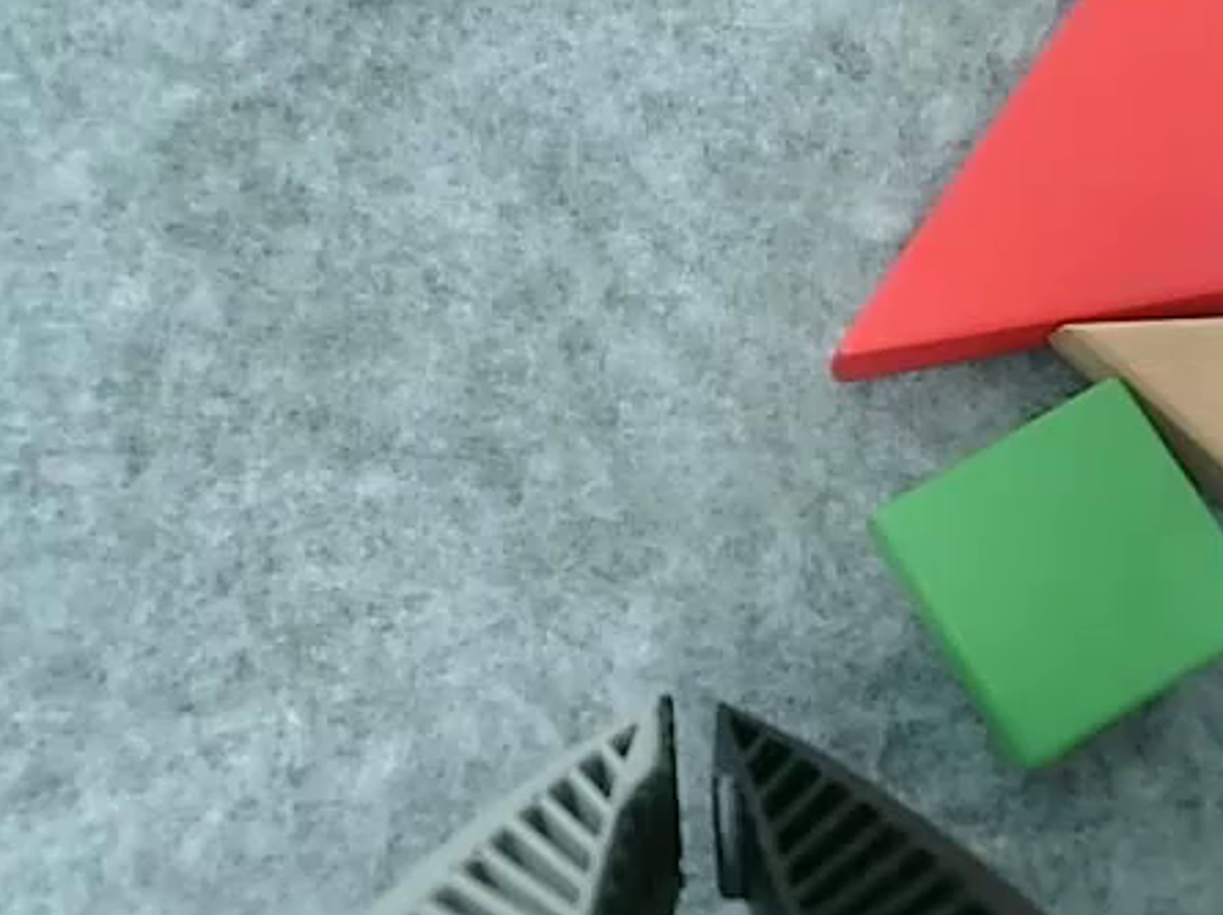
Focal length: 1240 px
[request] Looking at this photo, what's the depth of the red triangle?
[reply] Around 16.5 centimeters.
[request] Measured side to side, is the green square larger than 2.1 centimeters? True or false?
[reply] True.
